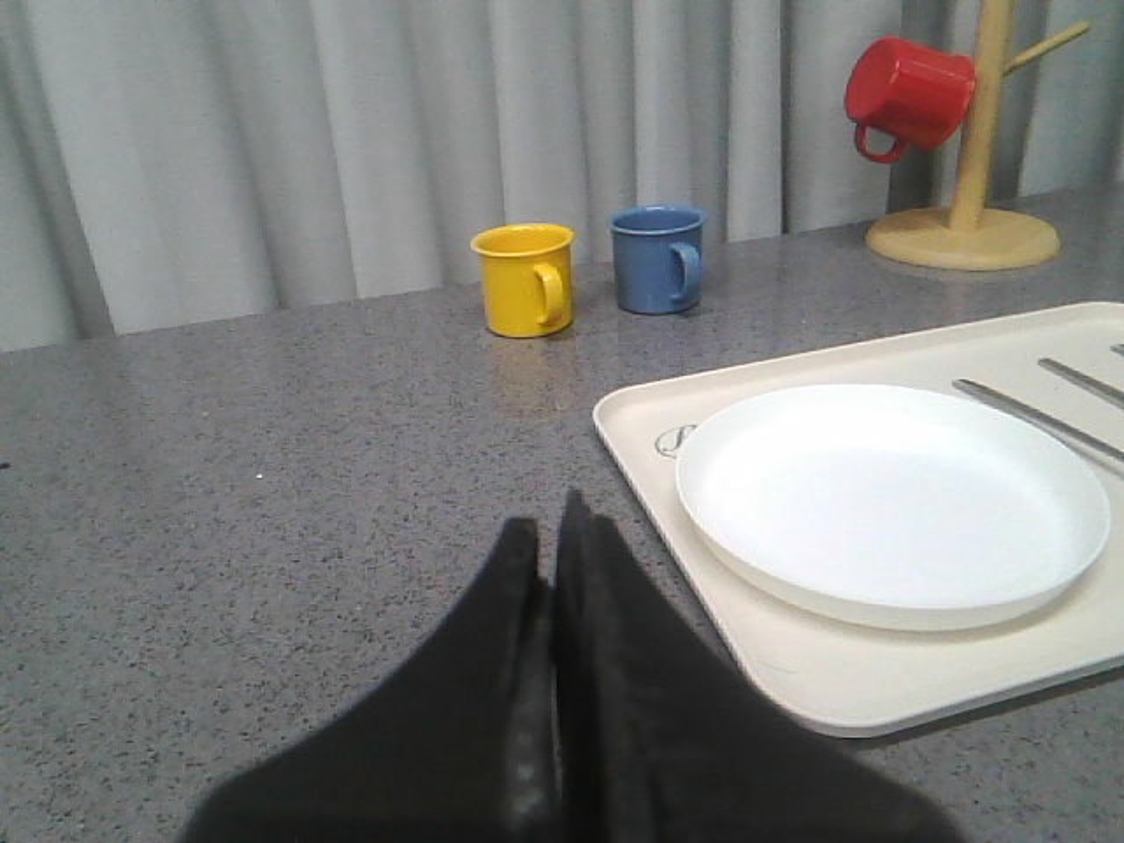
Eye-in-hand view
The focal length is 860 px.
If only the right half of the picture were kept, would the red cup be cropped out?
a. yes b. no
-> b
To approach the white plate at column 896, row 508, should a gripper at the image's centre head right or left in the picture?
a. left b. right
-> b
